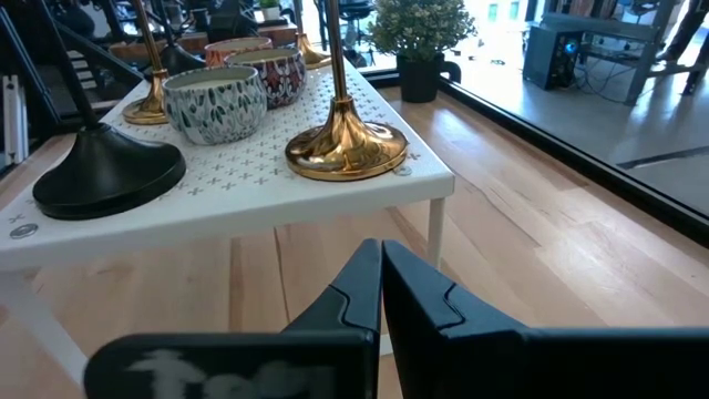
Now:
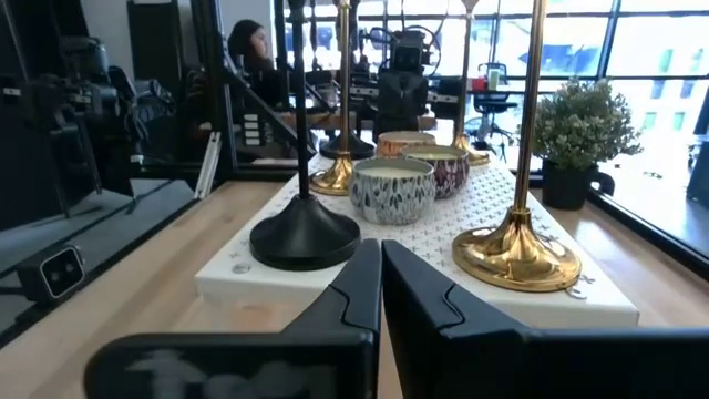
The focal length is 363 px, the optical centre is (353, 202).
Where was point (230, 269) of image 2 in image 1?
[9, 236]
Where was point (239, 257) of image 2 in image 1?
[23, 219]
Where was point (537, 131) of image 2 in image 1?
[386, 26]
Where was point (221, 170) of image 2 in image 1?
[36, 124]
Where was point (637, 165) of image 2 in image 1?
[486, 55]
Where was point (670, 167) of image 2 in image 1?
[509, 53]
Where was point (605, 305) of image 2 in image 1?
[427, 176]
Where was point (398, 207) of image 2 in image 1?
[223, 122]
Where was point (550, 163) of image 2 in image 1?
[401, 58]
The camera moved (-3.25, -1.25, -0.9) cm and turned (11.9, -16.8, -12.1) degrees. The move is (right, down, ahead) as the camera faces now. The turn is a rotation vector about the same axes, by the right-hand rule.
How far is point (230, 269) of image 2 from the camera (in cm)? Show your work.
Match in image 1: (9, 236)
Lens distortion: small
With the camera's turn undone = (9, 236) rotated by (-11.9, 16.8, 12.1) degrees = (159, 249)
Shift in x = 159 − 230 = -71 px
Pixels from centre = 159 − 353 = -194 px
Depth = (focal length × move right − pixels from centre × move ahead) ÷ shift = (363 × (-3.25) − (-194) × (-0.9)) ÷ (-71) = (-1179.75 − 174.6) ÷ (-71) = -1354.35 ÷ (-71) = 19.1 cm
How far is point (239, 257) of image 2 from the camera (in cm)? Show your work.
Match in image 1: (23, 219)
Lens distortion: small
With the camera's turn undone = (23, 219) rotated by (-11.9, 16.8, 12.1) degrees = (173, 237)
Shift in x = 173 − 239 = -66 px
Pixels from centre = 173 − 353 = -180 px
Depth = (focal length × move right − pixels from centre × move ahead) ÷ shift = (363 × (-3.25) − (-180) × (-0.9)) ÷ (-66) = (-1179.75 − 162) ÷ (-66) = -1341.75 ÷ (-66) = 20.3 cm
